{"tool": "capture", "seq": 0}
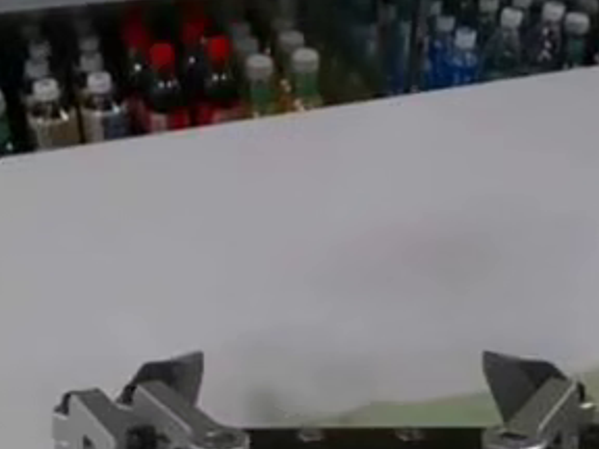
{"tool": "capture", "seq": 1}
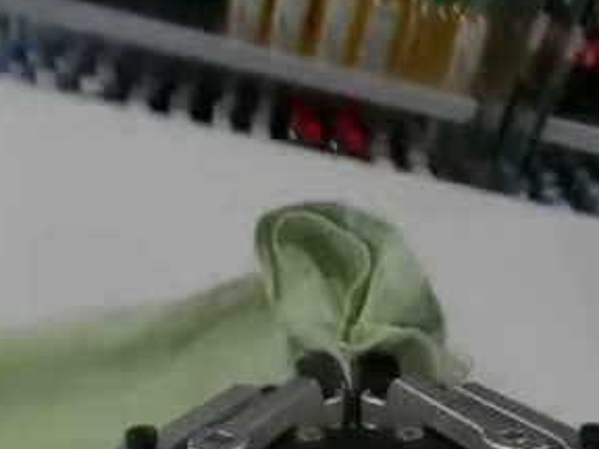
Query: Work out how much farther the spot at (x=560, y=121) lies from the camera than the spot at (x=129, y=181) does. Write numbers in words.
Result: Sixty-five centimetres.
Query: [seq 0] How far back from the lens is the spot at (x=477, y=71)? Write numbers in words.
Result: One hundred twelve centimetres.
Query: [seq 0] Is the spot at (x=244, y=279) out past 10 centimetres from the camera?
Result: Yes.
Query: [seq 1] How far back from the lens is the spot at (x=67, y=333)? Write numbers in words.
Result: Thirty-three centimetres.
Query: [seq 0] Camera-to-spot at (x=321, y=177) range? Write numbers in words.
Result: Thirty-five centimetres.
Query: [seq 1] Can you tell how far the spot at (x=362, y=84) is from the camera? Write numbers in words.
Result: One hundred ten centimetres.
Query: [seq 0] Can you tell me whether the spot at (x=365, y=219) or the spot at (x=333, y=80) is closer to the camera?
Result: The spot at (x=365, y=219).
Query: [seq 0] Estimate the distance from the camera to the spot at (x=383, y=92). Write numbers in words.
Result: Ninety-three centimetres.
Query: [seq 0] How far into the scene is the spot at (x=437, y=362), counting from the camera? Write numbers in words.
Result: Twenty-six centimetres.
